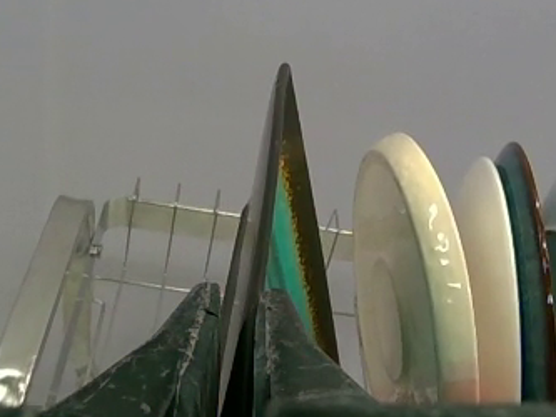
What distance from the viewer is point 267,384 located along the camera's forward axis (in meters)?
0.088

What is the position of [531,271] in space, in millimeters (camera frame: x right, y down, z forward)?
(120, 30, 310)

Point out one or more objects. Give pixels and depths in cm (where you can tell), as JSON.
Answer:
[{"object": "cream plate", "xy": [413, 272], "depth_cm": 31.3}, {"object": "square green plate", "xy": [291, 197]}]

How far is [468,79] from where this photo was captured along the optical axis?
54.3 cm

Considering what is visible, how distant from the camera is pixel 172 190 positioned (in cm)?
58.2

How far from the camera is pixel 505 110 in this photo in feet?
1.853

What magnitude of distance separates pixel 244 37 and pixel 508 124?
0.798 ft

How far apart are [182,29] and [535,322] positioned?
32.7 centimetres

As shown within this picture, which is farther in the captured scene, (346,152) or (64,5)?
(346,152)

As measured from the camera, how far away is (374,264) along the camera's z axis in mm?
400

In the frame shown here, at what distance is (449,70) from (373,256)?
8.41 inches

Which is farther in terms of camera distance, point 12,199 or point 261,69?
point 12,199

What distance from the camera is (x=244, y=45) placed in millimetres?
506

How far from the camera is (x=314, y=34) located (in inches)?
19.90

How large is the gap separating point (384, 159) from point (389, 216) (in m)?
0.031

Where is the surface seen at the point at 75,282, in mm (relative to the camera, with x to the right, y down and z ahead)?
(-134, 49, 430)

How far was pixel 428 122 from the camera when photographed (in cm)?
56.4

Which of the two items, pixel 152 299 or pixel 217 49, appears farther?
pixel 152 299
